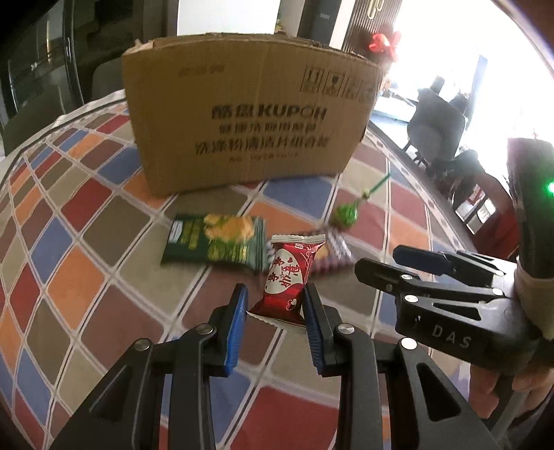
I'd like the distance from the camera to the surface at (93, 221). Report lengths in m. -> I'd say 0.173 metres.
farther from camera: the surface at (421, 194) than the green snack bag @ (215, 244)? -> yes
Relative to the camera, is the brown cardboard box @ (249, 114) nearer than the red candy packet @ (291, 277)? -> no
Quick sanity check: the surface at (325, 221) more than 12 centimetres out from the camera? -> yes
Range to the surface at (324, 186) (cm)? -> Estimated at 24.8 centimetres.
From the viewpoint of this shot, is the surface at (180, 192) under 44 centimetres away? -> yes
